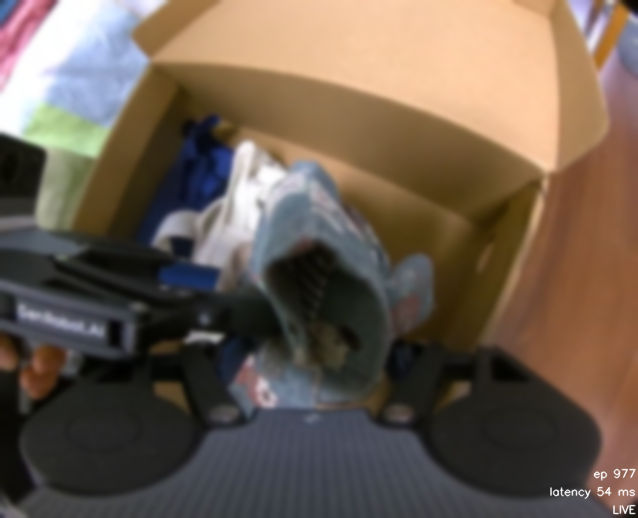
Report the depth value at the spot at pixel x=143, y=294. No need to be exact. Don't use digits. ninety millimetres
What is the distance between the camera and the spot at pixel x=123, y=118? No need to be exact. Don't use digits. two hundred eleven millimetres
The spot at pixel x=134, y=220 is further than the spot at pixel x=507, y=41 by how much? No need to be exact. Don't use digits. one hundred fifty-nine millimetres
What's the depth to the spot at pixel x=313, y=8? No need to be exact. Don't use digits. one hundred forty-three millimetres
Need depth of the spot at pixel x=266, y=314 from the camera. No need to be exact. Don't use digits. one hundred six millimetres
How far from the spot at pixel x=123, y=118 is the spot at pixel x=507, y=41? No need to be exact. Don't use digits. three hundred two millimetres
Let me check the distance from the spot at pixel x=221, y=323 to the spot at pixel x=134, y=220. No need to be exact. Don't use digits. two hundred thirty-three millimetres
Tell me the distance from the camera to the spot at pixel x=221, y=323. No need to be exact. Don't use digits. ninety-seven millimetres
